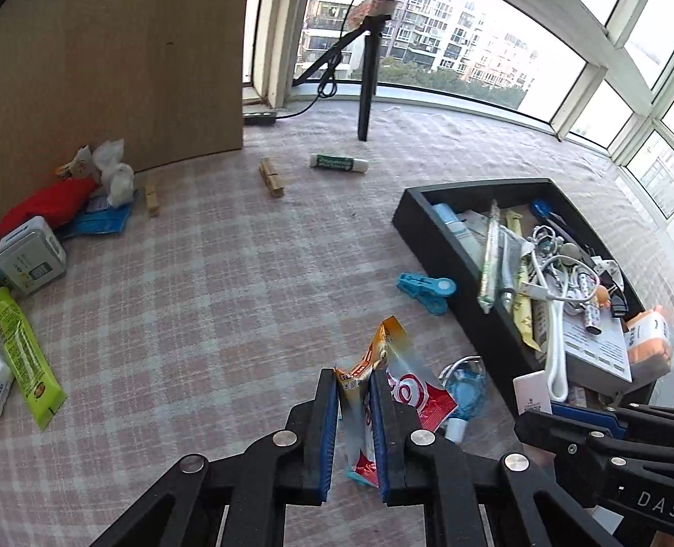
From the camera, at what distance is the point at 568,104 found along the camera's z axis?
25.34 inches

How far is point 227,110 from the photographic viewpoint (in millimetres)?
307

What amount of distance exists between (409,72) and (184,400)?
25.20 inches

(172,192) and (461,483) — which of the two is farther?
(172,192)

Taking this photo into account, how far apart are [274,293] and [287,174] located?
158 millimetres

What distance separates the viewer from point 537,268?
0.863ft

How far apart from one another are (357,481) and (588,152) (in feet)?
4.29

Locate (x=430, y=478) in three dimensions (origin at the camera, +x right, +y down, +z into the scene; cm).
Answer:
(2.3, 5.0, 6.1)

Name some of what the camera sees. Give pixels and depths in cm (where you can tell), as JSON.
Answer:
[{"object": "tin", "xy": [32, 255]}, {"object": "black container", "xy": [425, 225], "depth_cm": 27.2}, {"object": "glue stick", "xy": [338, 162], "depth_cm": 34.4}, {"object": "blue clip", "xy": [427, 292], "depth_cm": 26.7}, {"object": "green tube", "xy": [24, 354]}]

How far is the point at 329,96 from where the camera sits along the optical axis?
1.249 ft

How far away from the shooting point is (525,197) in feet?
1.28

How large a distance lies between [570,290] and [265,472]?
31.8cm

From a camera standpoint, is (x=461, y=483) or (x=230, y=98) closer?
(x=461, y=483)

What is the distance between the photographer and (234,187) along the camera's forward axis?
30.9cm

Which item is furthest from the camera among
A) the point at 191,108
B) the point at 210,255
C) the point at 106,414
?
the point at 191,108

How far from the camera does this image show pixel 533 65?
534mm

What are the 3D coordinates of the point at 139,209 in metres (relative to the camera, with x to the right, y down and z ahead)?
(-0.211, -0.072, 0.272)

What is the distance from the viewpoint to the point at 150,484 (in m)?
0.14
